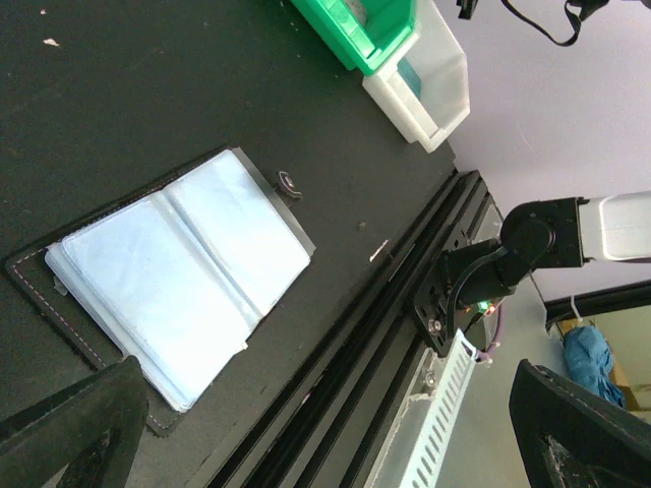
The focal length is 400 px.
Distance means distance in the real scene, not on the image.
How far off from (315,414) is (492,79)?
0.575 metres

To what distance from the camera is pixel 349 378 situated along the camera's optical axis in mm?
289

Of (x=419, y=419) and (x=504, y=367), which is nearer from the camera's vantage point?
(x=419, y=419)

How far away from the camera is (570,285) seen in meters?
0.696

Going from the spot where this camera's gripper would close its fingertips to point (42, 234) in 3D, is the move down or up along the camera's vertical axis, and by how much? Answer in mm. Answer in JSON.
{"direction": "up", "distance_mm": 39}

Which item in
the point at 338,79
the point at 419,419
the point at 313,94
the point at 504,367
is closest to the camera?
the point at 419,419

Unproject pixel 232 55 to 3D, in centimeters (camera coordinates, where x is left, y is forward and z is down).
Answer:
(7.3, 30.9, -14.9)

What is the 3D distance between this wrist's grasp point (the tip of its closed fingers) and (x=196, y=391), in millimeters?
124

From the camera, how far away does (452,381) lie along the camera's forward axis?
0.390 metres

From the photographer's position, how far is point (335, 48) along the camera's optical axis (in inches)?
16.38

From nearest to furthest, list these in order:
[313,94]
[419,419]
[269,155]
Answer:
1. [269,155]
2. [419,419]
3. [313,94]

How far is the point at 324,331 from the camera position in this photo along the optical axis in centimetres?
29.4

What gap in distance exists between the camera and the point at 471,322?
0.474m

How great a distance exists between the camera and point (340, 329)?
1.022ft

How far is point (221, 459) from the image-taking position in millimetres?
206

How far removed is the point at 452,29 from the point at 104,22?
533mm

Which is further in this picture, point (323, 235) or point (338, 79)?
point (338, 79)

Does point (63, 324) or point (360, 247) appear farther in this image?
point (360, 247)

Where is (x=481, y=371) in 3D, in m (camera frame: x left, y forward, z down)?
(-0.177, 0.454, 0.142)

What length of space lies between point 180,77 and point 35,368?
19.3cm

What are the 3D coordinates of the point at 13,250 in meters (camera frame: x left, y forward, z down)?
(0.132, 0.167, 0.001)

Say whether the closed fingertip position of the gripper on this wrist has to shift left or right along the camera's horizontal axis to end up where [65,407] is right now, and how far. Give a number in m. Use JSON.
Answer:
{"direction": "left", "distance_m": 0.046}

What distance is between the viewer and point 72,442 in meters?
0.070

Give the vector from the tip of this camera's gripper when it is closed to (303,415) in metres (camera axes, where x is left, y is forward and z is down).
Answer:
(0.016, 0.166, 0.077)

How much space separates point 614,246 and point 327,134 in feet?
0.863

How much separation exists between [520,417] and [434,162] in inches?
19.50

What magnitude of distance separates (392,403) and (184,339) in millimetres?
186
